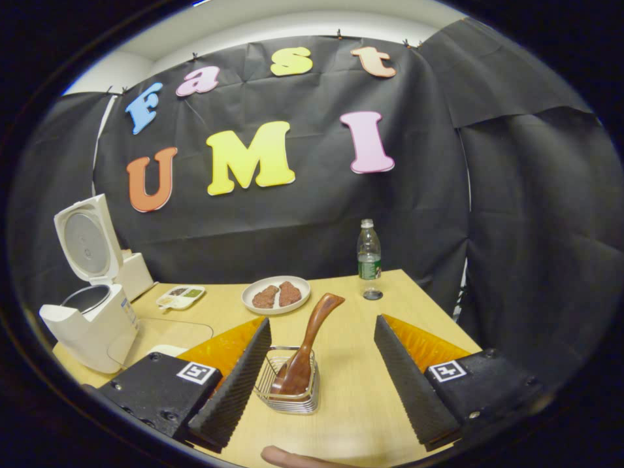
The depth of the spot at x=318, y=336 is 15 in.
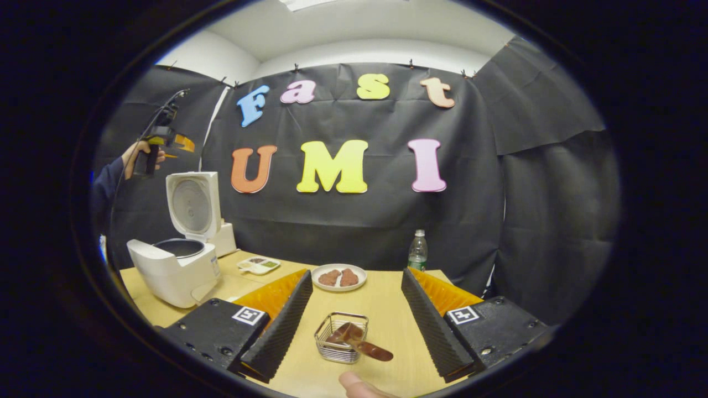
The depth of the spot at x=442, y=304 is 3 in.
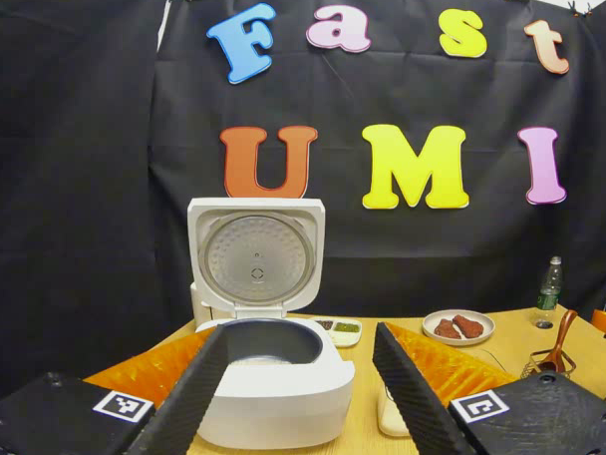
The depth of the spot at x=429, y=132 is 34 in.
